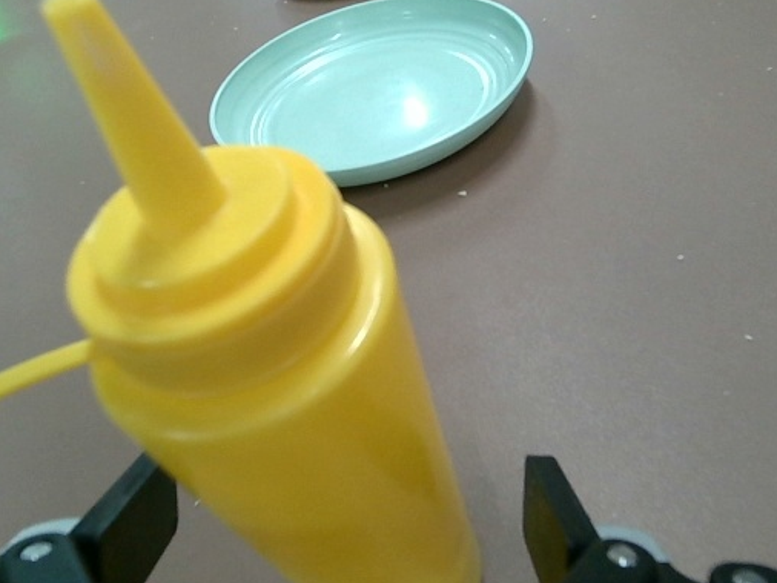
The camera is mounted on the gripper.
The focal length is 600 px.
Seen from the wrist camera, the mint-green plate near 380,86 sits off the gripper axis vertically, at 13.9 cm up.
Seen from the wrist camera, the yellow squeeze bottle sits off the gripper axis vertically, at 6.6 cm up.
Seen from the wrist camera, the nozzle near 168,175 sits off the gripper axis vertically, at 7.9 cm up.
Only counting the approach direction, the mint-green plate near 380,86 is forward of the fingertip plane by 23.5 cm.
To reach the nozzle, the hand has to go left.
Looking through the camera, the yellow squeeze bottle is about 6.8 cm away.
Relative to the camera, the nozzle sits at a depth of 6.9 cm.
